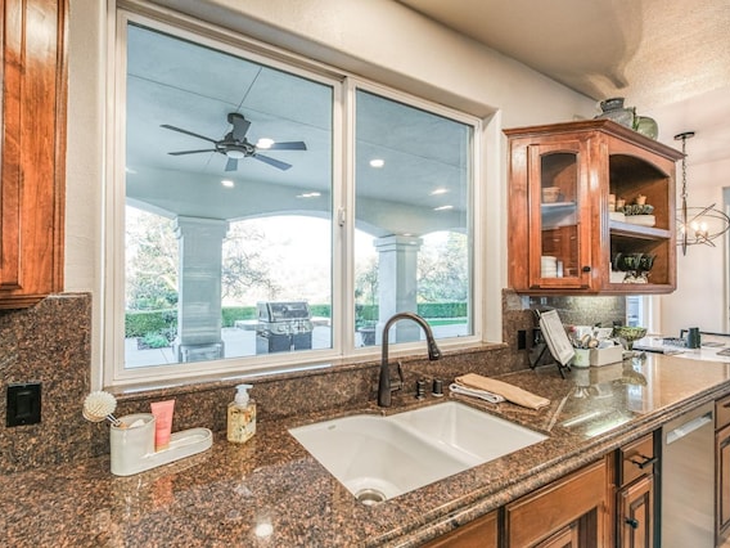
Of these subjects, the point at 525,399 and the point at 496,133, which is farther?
the point at 496,133

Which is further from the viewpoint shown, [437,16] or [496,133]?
[496,133]

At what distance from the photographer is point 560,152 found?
1.97 metres

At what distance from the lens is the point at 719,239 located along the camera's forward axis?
430 cm

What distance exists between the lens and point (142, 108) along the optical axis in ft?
4.62

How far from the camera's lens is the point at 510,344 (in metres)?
2.04

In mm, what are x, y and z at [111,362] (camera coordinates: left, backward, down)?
(786, -1214, 273)

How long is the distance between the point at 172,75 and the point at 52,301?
3.35 ft

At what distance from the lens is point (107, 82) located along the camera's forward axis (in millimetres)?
1207

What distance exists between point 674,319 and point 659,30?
399 cm

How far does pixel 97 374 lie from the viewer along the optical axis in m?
1.13

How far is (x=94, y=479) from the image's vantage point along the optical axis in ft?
3.10

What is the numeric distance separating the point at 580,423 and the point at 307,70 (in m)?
1.67

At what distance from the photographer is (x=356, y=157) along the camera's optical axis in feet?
5.69

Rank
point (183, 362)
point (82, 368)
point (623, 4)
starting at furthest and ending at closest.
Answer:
point (623, 4)
point (183, 362)
point (82, 368)

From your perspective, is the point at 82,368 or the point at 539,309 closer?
the point at 82,368

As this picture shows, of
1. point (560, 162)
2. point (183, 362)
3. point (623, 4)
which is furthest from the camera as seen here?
point (560, 162)

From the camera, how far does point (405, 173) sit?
213 centimetres

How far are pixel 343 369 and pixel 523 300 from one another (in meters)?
1.15

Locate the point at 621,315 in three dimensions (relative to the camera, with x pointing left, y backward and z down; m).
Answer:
(-1.81, -2.77, 0.30)

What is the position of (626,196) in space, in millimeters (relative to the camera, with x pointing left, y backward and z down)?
(-1681, -2519, -500)

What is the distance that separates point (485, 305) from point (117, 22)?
1916mm

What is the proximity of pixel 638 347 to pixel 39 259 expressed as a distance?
3.80 metres
